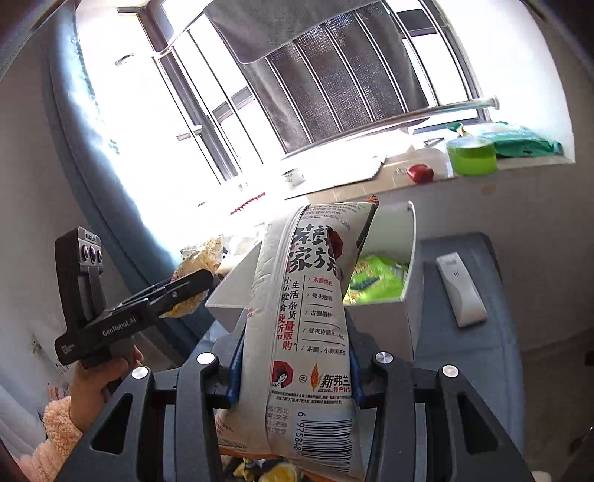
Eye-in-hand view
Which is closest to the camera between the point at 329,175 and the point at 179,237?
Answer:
point at 329,175
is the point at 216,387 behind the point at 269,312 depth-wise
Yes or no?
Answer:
No.
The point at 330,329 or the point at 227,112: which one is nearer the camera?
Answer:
point at 330,329
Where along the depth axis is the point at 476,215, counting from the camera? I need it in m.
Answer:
0.326
